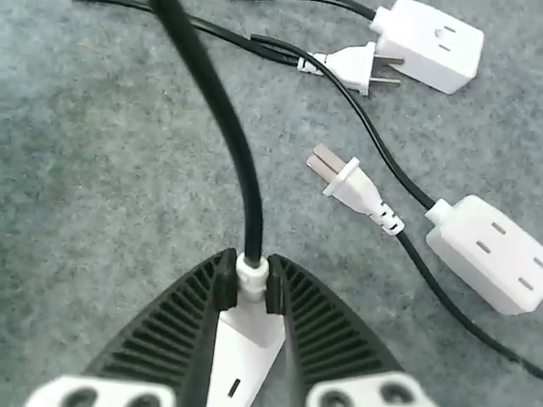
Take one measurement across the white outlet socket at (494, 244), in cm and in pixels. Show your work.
Actual span ≈ 3.2 cm
Edges: (463, 280), (514, 223)
Span in pixels = √((514 - 463)² + (280 - 223)²) = 76 px
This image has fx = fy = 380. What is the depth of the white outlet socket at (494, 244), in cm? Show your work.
Depth = focal length × actual span / span in pixels = 380 × 3.2 / 76 = 16.0 cm
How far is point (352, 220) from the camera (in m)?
0.179
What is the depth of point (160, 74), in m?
0.191
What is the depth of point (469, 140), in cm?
19.2
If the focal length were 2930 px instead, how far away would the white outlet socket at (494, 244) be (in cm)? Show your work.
Depth = focal length × actual span / span in pixels = 2930 × 3.2 / 76 = 123.4 cm
